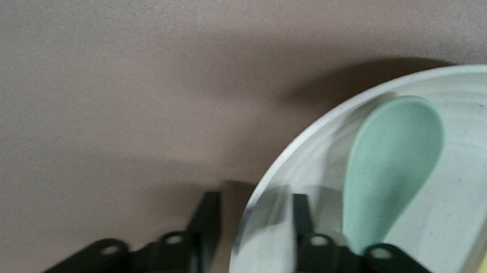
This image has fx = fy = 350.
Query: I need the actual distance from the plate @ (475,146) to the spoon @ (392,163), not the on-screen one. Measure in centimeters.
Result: 4.2 centimeters
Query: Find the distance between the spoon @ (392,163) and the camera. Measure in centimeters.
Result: 15.6 centimeters
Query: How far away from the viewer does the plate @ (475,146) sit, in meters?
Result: 0.164 meters
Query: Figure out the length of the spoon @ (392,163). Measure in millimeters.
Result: 70 millimeters
